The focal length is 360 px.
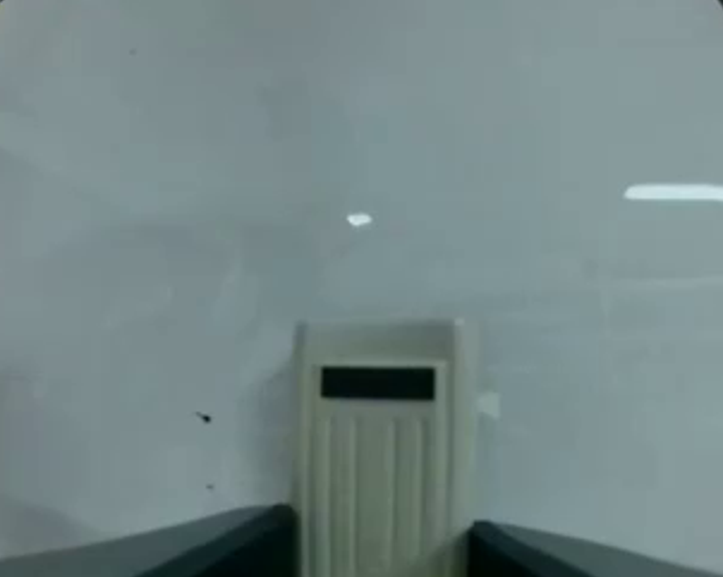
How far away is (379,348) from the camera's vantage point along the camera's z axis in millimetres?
90

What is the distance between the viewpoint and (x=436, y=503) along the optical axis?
0.255ft

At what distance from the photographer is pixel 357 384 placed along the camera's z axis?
8.8cm

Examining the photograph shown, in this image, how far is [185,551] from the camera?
58 mm

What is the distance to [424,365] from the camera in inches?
3.43

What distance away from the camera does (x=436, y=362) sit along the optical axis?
0.087m

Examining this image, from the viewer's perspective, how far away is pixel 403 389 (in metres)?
0.086

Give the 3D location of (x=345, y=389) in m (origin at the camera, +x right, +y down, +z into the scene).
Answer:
(-0.004, 0.025, 0.088)

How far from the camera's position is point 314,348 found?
0.093 meters

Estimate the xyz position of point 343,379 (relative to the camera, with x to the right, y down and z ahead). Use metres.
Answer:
(-0.005, 0.023, 0.089)

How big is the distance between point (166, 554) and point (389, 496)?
5.3cm

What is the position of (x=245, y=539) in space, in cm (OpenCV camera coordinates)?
(-2.7, 5.6, 6.9)

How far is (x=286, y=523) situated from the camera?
0.084 metres

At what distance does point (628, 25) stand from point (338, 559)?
0.305 meters
